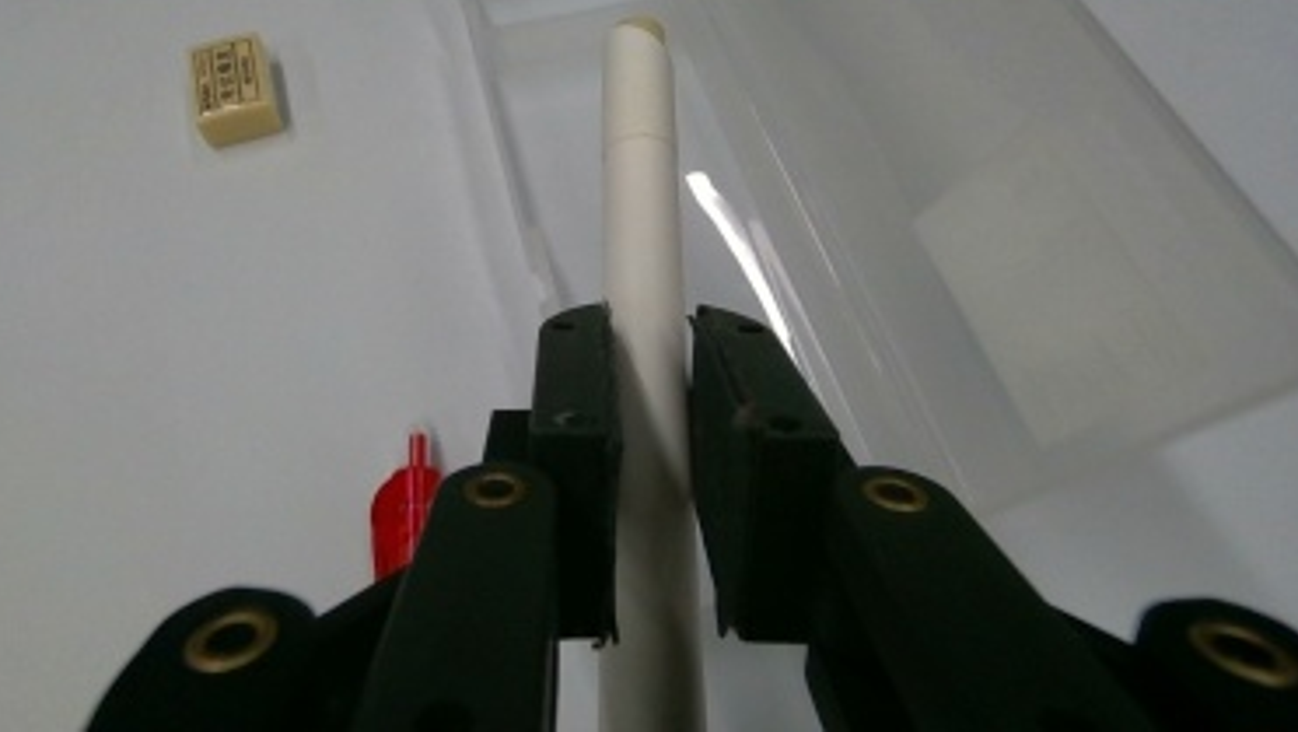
Tell me the distance between the camera and the eraser located at (236, 106). No need to be exact. Say it as you would aloud. -> nine inches
Estimate the eraser located at (236, 106)'s real width, not how big it looks in the image. No need to be exact. Say it as you would aloud. -> one inch
